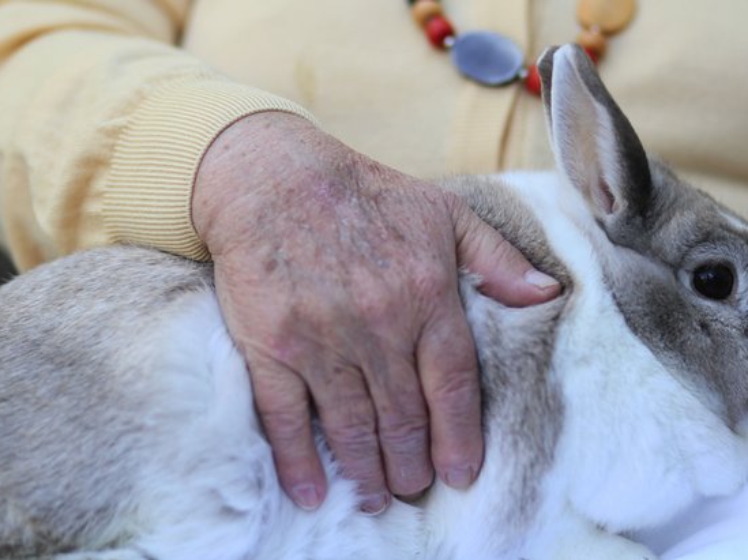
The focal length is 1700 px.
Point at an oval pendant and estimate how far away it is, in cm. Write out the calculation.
Position in the image: (487, 57)
Edge pixels: (451, 48), (522, 68)
Apparent size = sqrt((522 - 451)^2 + (68 - 48)^2) = 74 px
Real size: about 3.3 cm
Distance from the camera = focal length * real size / apparent size = 1700 * 3.3 / 74 = 75.8 cm
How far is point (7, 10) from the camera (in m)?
0.807
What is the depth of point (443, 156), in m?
0.762
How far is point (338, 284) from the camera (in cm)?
61.3
